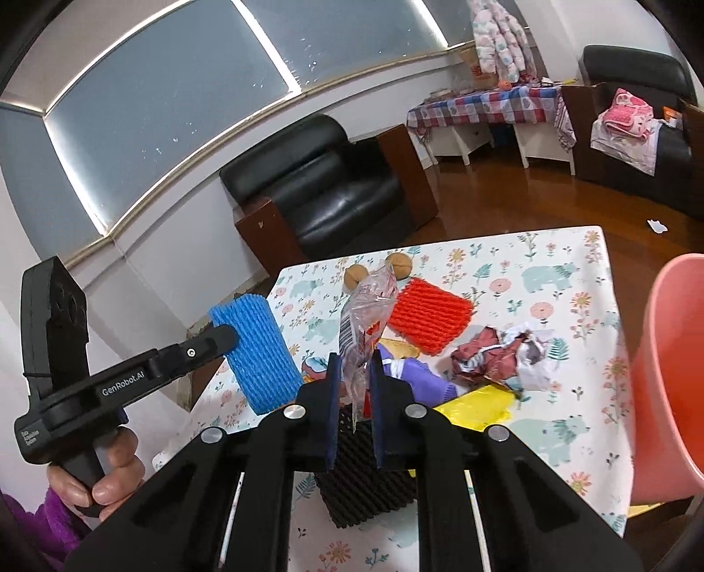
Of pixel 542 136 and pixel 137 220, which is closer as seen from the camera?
pixel 542 136

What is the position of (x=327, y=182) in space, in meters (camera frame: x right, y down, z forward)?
(-0.147, -0.606, 1.447)

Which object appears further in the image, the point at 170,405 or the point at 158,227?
the point at 158,227

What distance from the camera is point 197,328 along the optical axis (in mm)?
1742

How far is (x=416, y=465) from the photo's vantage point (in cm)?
6.5

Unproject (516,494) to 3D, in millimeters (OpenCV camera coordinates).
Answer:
(39, 49, 42)

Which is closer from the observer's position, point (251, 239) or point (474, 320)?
point (474, 320)

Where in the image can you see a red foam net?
(429, 310)

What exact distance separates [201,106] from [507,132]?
2219mm

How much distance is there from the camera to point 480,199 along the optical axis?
1.355m

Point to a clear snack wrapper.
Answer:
(368, 308)

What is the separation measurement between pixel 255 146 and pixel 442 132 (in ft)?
4.456

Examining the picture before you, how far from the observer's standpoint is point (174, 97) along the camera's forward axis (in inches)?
41.93

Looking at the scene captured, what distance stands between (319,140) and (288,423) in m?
1.684

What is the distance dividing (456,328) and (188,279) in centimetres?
182.9

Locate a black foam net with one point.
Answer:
(365, 489)

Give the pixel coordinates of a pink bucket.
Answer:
[669,374]

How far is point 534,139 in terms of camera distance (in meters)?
1.160

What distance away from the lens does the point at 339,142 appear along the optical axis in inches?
59.03

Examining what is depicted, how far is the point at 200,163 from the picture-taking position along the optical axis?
1332 mm

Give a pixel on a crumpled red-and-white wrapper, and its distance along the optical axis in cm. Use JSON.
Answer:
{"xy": [497, 357], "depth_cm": 16.4}

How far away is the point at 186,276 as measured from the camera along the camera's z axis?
1.588 meters
